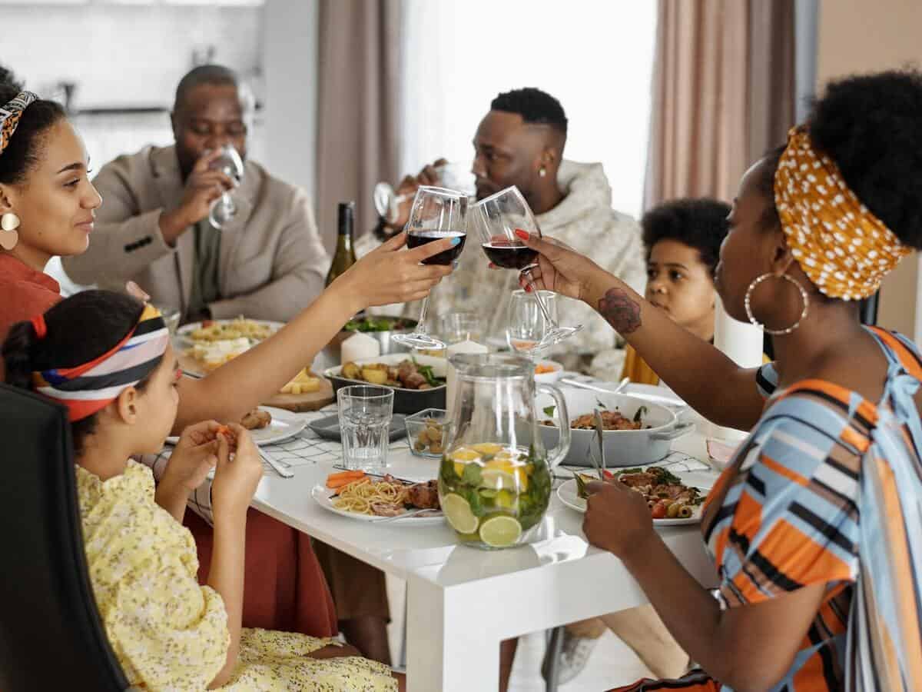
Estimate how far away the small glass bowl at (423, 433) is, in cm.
177.9
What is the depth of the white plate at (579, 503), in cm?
153.0
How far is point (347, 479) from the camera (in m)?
1.56
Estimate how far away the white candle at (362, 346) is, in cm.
238.9
